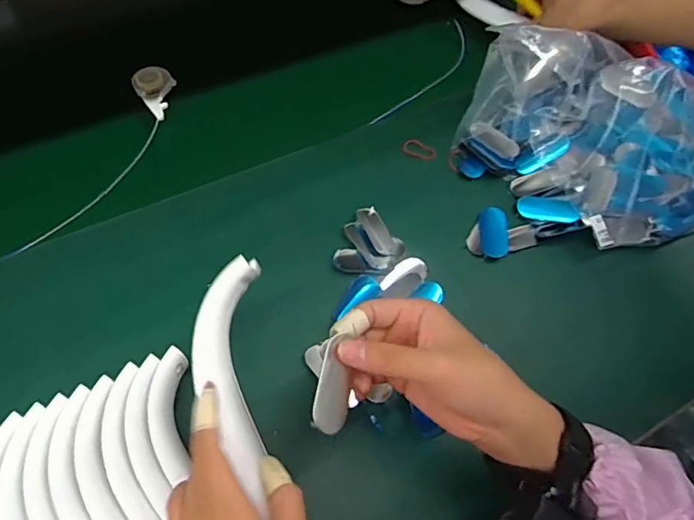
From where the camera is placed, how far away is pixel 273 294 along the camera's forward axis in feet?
1.931

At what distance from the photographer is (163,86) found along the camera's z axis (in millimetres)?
559

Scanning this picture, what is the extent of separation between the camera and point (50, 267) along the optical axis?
0.462 m

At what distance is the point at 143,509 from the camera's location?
0.330m

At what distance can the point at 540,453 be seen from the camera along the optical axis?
13.43 inches

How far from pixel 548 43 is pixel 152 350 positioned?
18.14 inches

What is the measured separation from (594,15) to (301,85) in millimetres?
374

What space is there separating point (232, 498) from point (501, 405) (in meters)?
0.164

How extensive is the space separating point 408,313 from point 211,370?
133mm

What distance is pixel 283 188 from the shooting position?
57.5 cm

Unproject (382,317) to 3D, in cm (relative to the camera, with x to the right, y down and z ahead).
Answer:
(2.1, 3.6, 34.1)

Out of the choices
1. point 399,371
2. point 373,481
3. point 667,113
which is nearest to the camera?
point 399,371

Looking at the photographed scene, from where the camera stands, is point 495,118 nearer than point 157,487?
No

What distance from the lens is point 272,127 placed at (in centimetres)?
74.1

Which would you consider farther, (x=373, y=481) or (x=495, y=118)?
(x=495, y=118)

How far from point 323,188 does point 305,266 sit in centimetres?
9.3

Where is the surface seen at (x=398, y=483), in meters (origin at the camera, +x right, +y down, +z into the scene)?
(0.039, 0.187, 0.459)

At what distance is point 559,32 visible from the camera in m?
0.498

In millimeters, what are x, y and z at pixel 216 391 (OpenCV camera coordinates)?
(-83, 81, 317)

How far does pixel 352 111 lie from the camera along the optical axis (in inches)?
28.20

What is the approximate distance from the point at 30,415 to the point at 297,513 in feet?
0.663

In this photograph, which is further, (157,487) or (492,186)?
(492,186)

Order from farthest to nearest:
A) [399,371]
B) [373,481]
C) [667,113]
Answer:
[667,113] > [373,481] > [399,371]
